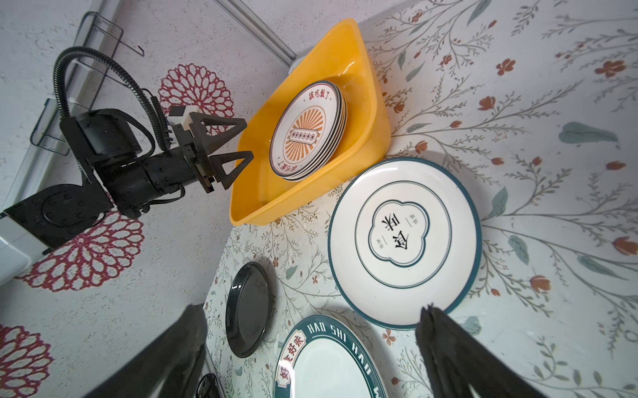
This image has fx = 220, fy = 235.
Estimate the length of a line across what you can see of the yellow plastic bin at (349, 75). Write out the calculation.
Physical size ≈ 32.3 cm
Edges: (235, 225), (375, 73)
Apparent size = √((375 - 235)² + (225 - 73)²) = 207 px
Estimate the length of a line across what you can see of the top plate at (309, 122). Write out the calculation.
Physical size ≈ 17.5 cm
Edges: (280, 175), (330, 82)
Apparent size = √((330 - 280)² + (175 - 82)²) = 106 px
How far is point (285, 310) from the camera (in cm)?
36.3
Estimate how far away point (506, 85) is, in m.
0.23
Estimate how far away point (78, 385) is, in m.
0.50
